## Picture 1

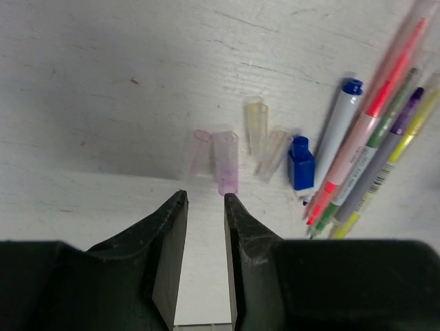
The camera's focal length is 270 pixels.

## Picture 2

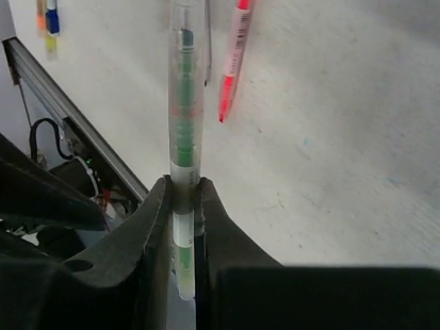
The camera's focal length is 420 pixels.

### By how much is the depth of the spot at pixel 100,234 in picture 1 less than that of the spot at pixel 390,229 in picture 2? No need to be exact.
5 cm

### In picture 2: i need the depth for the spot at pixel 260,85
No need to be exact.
Approximately 26 cm

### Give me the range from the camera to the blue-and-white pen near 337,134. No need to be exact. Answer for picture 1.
Approximately 15 cm

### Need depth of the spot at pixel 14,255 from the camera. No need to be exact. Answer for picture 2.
Approximately 17 cm

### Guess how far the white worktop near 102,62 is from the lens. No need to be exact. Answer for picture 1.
Approximately 11 cm

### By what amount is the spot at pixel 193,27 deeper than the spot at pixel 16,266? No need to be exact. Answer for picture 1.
Approximately 8 cm

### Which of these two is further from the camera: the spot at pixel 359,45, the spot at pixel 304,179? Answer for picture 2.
The spot at pixel 304,179

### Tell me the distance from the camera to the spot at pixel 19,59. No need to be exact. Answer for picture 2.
Approximately 72 cm

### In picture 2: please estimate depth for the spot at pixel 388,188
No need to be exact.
Approximately 22 cm

